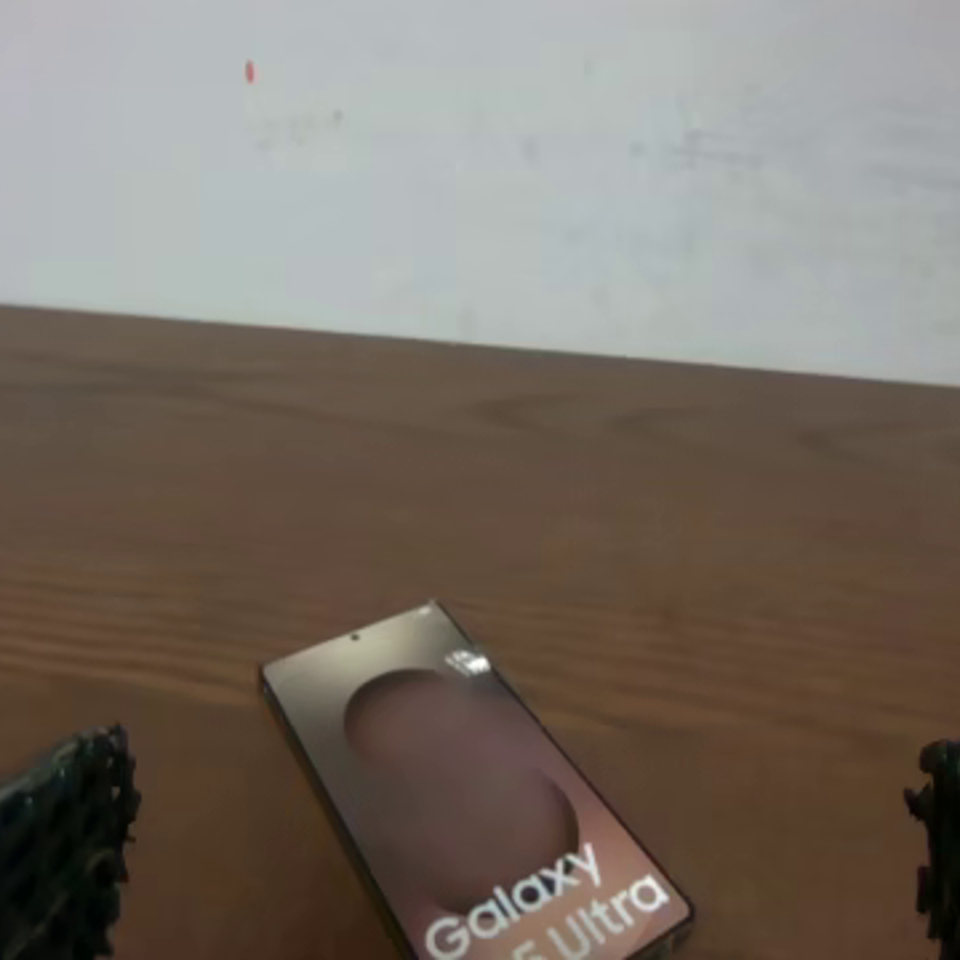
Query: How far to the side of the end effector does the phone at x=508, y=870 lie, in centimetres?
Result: left by 1.2 cm
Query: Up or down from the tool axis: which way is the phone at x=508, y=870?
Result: down
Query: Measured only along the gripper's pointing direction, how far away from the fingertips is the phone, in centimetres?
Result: around 11.0 cm
